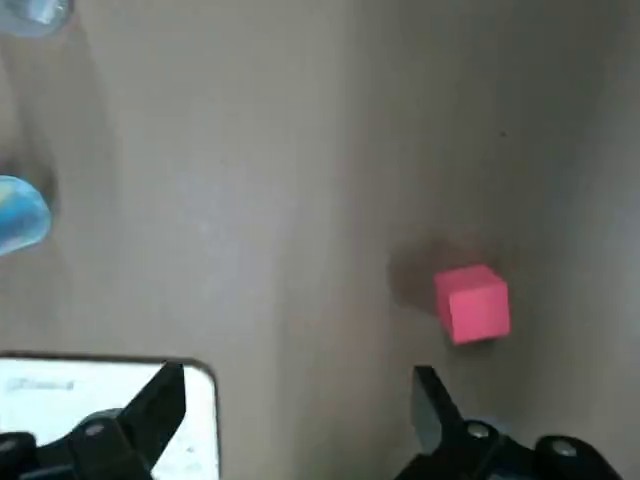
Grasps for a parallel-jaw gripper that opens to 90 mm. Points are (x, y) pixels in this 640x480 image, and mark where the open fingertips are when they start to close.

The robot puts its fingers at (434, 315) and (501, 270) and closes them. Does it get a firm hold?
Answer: Yes

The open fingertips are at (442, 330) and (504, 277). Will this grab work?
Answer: Yes

